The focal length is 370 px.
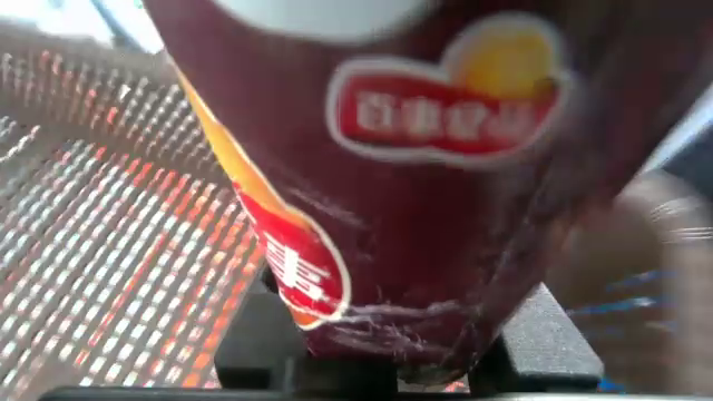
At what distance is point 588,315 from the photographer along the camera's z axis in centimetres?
19.0

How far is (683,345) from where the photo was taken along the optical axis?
0.433 ft

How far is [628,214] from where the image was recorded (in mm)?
163
